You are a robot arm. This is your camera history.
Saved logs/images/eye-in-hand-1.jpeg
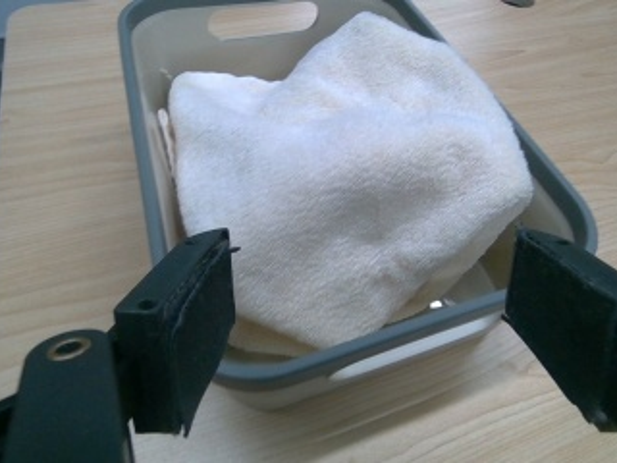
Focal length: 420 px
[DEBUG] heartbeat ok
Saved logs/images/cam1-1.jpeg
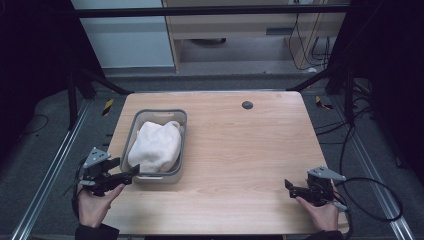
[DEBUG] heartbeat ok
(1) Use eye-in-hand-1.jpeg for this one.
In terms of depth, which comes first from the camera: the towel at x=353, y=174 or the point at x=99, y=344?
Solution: The point at x=99, y=344.
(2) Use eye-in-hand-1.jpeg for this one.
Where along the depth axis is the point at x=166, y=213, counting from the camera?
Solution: 19 cm.
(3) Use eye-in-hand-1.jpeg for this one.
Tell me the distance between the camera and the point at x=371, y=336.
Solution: 15 cm.
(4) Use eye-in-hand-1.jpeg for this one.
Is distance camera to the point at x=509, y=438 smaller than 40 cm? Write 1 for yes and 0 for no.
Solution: 1
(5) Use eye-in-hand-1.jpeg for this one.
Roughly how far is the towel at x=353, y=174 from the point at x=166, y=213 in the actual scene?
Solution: 9 cm.
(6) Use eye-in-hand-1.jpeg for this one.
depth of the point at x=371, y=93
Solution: 24 cm.
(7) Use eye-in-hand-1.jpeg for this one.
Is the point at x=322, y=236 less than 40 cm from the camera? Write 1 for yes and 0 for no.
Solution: 1
